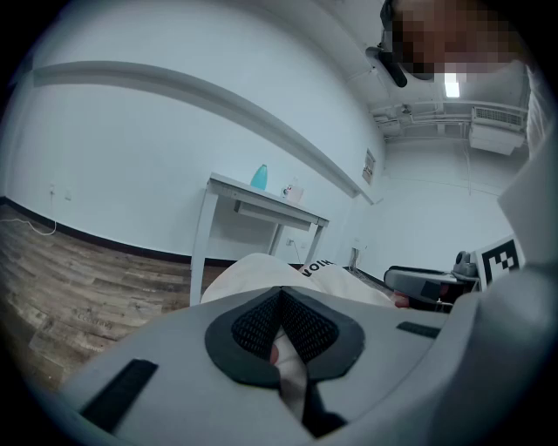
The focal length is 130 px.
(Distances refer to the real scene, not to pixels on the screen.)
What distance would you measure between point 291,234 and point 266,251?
35.8 centimetres

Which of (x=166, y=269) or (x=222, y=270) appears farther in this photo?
(x=222, y=270)

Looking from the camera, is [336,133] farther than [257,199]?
Yes

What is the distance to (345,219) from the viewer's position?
2014 millimetres

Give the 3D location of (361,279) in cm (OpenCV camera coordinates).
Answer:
(147.2, 101.2, 200.7)

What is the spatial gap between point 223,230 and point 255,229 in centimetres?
30.3

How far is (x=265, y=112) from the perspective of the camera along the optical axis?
929mm

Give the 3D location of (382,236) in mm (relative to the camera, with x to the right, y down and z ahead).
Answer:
(1895, 261, 2036)

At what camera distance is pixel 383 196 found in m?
2.12

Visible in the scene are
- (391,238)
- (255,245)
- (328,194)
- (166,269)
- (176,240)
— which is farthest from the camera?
(391,238)

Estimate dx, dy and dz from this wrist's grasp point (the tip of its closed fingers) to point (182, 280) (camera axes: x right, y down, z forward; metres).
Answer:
(-0.702, 0.376, 0.683)

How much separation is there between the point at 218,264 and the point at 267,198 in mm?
904

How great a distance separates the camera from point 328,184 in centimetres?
163.9

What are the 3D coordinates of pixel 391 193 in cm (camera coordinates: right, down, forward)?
(212.8, -53.3, 199.7)

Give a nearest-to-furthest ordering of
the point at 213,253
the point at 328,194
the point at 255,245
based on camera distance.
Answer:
the point at 213,253 < the point at 255,245 < the point at 328,194

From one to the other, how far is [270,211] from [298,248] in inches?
42.18

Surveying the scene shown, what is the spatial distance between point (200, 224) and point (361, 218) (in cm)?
247.2

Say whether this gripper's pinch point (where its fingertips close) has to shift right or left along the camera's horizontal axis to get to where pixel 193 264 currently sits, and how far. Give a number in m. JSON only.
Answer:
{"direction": "left", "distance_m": 0.376}

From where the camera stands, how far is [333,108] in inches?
48.61

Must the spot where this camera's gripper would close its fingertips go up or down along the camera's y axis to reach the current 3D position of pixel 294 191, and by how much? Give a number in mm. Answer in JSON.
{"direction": "up", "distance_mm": 231}

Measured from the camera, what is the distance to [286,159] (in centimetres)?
126.8

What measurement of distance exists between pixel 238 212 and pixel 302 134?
1031 mm

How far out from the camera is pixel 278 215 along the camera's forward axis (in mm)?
722

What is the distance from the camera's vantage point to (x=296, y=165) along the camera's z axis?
133.6cm

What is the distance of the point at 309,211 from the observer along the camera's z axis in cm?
76.4

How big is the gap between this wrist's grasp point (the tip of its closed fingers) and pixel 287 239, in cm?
141.4

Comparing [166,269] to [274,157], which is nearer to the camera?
[166,269]
